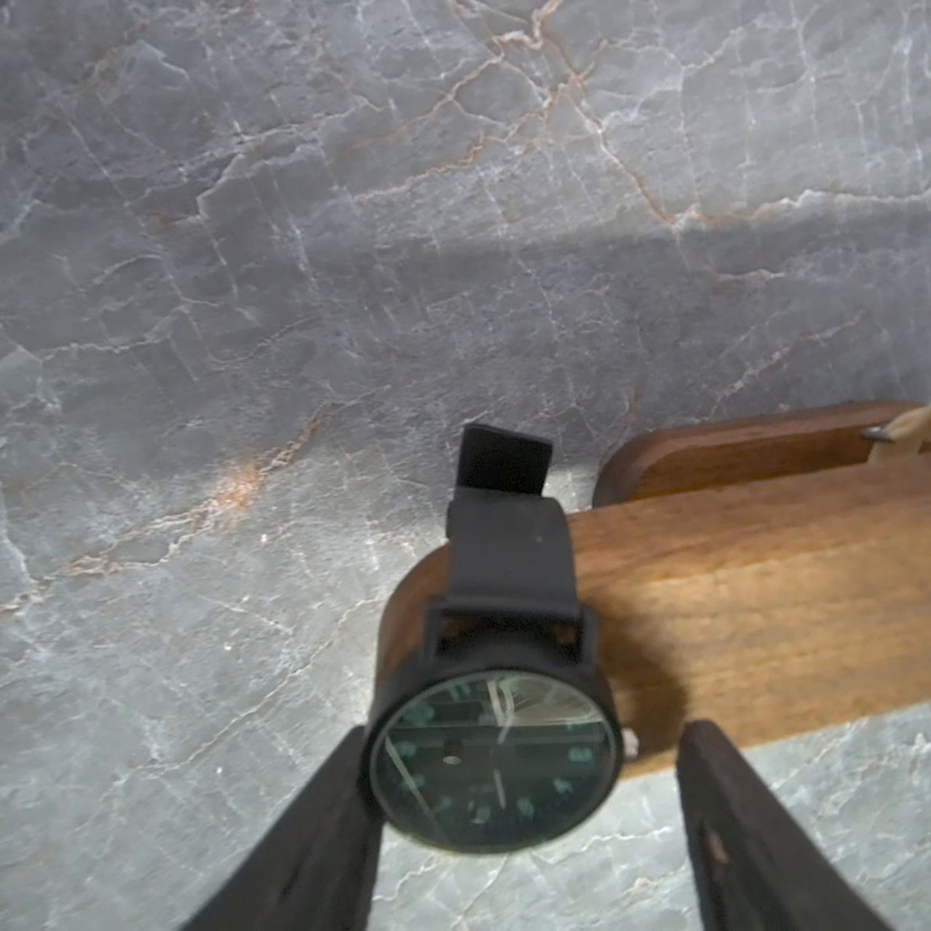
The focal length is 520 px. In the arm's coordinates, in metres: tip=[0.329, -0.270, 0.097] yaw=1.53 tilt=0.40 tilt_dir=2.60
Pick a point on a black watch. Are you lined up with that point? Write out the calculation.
Black watch: pixel (495, 758)
Where the gripper would land: (523, 754)
Offset right in the image ≈ -0.007 m
Offset up in the image ≈ 0.010 m
Image right, in the arm's axes = (cos(yaw), sin(yaw)) = (cos(1.53), sin(1.53)) = (0.041, 0.999)
Image up, in the arm's axes = (-sin(yaw), cos(yaw)) = (-0.999, 0.041)
Move = offset right * image right + offset up * image up = -0.007 * (0.041, 0.999) + 0.010 * (-0.999, 0.041) = (-0.010, -0.007) m
Target = tip + move = (0.329, -0.270) + (-0.010, -0.007) = (0.319, -0.277) m
Distance to move = sqrt((-0.010)^2 + (-0.007)^2) = 0.012 m
Lined up (within 0.02 m)? 0.012 < 0.02, so yes
